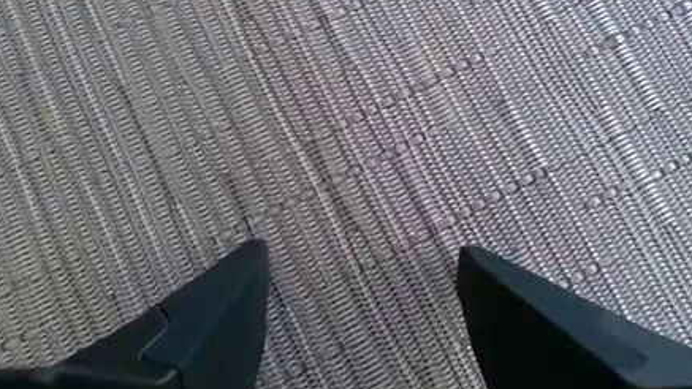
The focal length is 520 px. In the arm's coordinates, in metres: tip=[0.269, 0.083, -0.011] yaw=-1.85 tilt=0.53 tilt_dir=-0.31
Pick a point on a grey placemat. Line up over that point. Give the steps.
Grey placemat: at (336, 67)
Going straight down, the gripper lands at: (368, 266)
Error right in the image ≈ -0.007 m
Error up in the image ≈ 0.046 m
Image right, in the arm's axes = (cos(yaw), sin(yaw)) = (cos(-1.85), sin(-1.85)) = (-0.276, -0.961)
Image up, in the arm's axes = (-sin(yaw), cos(yaw)) = (0.961, -0.276)
Move = error right × image right + error up × image up = -0.007 × (-0.276, -0.961) + 0.046 × (0.961, -0.276) = (0.046, -0.006) m
New position = tip + move = (0.269, 0.083) + (0.046, -0.006) = (0.315, 0.077) m
Length of the move = √(0.046² + (-0.006)²) = 0.046 m
Lined up before moving (within 0.02 m)? 0.046 ≥ 0.02, so no
